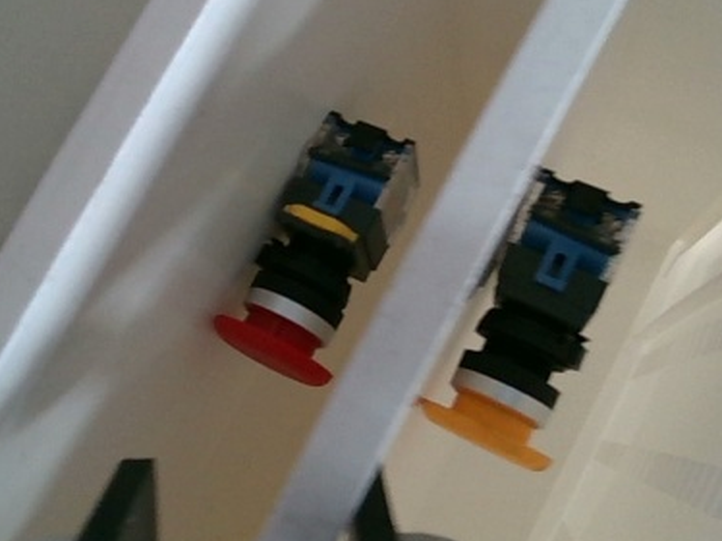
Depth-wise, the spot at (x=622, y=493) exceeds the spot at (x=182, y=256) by 110 mm.
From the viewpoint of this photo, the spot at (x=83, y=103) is 247 mm away.
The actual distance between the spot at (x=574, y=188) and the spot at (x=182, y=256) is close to 114 mm.
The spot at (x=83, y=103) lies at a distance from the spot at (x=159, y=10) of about 124 mm.
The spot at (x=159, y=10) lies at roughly 137 mm from the camera.
